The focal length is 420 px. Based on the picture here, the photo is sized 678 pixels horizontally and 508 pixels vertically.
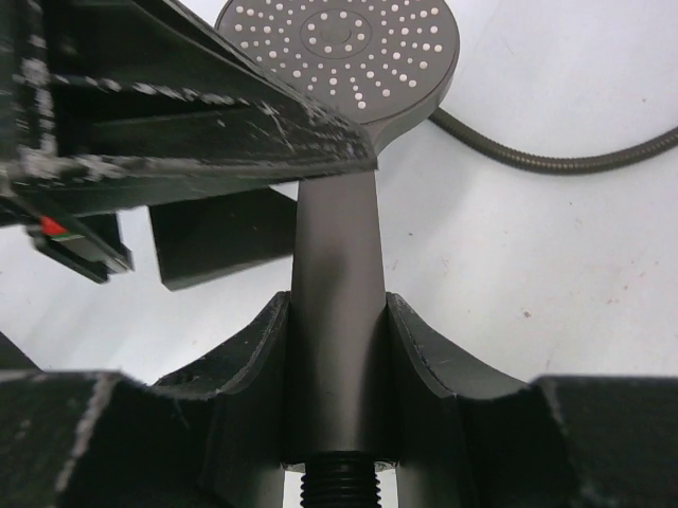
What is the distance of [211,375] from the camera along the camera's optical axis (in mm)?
80

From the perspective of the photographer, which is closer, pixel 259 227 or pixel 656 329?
pixel 259 227

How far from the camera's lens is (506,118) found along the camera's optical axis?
1.203 ft

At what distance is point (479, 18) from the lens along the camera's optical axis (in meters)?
0.419

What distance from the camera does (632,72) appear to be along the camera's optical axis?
14.10 inches

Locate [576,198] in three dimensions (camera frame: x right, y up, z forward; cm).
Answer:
(18.5, 4.6, 32.6)

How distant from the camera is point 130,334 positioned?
362mm

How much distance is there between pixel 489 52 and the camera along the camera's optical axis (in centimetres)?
39.9

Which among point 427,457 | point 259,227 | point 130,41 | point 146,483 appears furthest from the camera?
point 259,227

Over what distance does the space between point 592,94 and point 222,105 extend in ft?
1.195

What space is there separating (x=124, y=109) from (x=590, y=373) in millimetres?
306

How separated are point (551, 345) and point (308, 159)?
0.828ft

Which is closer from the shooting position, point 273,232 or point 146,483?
point 146,483

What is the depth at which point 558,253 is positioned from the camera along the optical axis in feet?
1.025

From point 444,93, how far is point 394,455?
15.8 cm

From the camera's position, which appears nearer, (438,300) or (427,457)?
(427,457)

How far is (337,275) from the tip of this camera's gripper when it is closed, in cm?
1.6

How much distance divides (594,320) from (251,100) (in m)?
0.282

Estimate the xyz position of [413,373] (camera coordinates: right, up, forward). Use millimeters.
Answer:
(14, -23, 83)

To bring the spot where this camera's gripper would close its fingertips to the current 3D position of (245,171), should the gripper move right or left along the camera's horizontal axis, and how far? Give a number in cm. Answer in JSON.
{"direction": "left", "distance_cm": 2.4}

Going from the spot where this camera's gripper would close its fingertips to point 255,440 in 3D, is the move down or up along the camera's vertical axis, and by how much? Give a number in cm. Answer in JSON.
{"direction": "down", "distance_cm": 2.0}

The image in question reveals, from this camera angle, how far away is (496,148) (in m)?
0.346

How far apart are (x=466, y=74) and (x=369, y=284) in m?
0.334

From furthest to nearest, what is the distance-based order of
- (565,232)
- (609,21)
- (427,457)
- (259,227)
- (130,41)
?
(609,21)
(565,232)
(259,227)
(130,41)
(427,457)

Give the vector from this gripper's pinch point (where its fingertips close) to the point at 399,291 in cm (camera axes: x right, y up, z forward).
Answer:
(4.5, -1.1, 17.8)

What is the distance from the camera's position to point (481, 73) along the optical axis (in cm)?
39.1

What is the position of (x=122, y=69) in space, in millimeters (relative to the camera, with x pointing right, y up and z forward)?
(-61, 52, 113)
